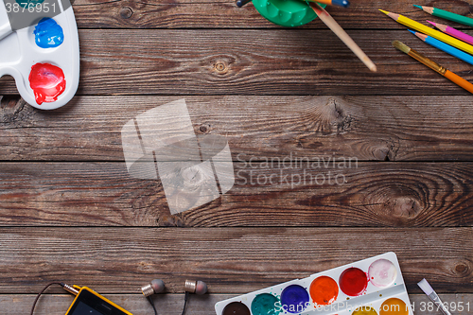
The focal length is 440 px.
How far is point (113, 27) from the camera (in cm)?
37.0
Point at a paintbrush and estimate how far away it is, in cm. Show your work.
Position in the image: (432, 296)
Edges: (421, 281), (448, 314)
Span in pixels = sqrt((448 - 421)^2 + (314 - 281)^2) = 43 px
Actual span: about 3.6 cm
Distance = focal length * actual span / span in pixels = 440 * 3.6 / 43 = 36.8 cm
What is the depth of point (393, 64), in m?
0.369
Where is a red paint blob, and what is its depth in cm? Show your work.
Position in the image: (46, 82)
Edges: (43, 63), (50, 101)
Span in pixels = sqrt((50 - 43)^2 + (101 - 63)^2) = 39 px
Actual span: about 3.2 cm
Distance = focal length * actual span / span in pixels = 440 * 3.2 / 39 = 36.1 cm
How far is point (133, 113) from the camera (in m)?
0.369
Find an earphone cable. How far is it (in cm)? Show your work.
Position in the image: (43, 290)
Edges: (29, 313), (61, 282)
Span in pixels = sqrt((61 - 29)^2 + (313 - 282)^2) = 45 px
Actual span: about 3.7 cm
Distance = focal length * actual span / span in pixels = 440 * 3.7 / 45 = 36.2 cm
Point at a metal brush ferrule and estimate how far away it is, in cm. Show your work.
Position in the image: (428, 61)
Edges: (410, 51), (445, 72)
Span in pixels = sqrt((445 - 410)^2 + (72 - 51)^2) = 41 px
Actual span: about 3.4 cm
Distance = focal length * actual span / span in pixels = 440 * 3.4 / 41 = 36.5 cm
